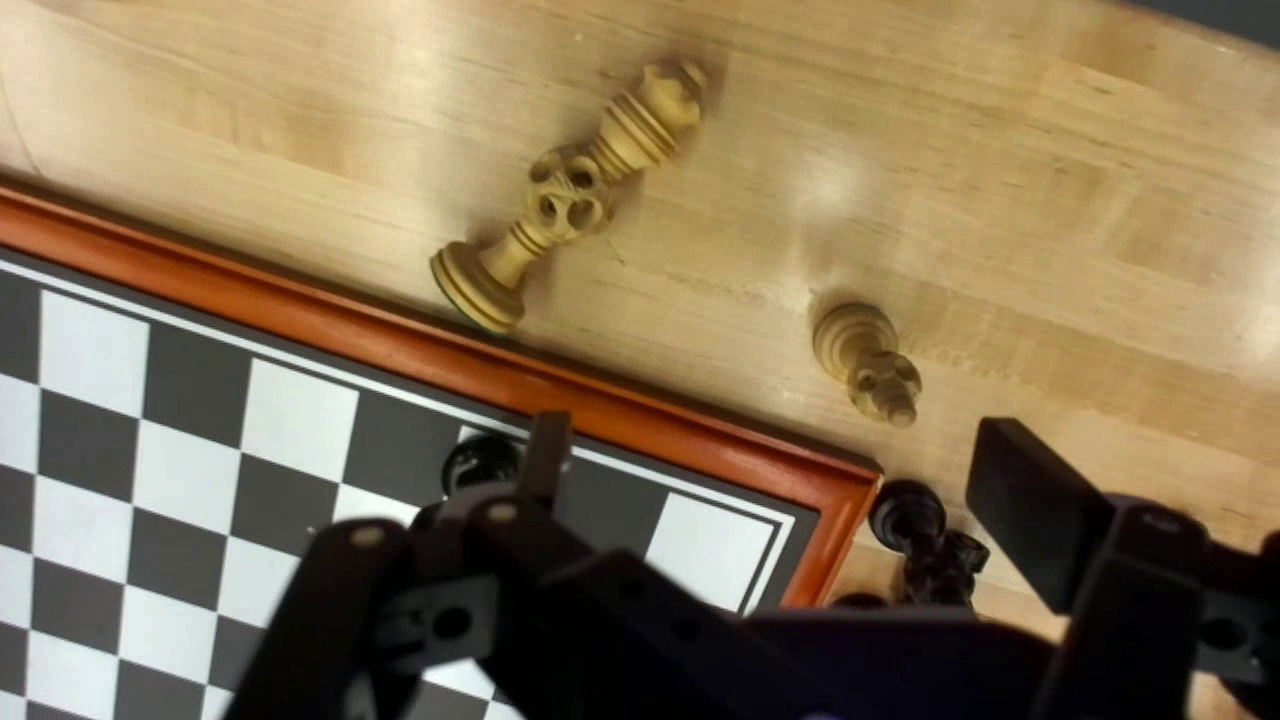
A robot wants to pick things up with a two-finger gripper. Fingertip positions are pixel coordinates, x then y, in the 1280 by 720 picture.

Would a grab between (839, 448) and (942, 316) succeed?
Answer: Yes

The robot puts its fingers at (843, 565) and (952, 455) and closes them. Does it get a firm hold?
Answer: No

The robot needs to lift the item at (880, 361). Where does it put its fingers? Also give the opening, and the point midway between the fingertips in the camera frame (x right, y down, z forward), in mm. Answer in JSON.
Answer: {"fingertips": [[779, 379], [980, 366]], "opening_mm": 61, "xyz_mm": [74, 3, 229]}

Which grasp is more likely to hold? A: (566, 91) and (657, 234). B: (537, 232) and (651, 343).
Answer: A

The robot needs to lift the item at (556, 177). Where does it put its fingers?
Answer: [[530, 125], [632, 245]]

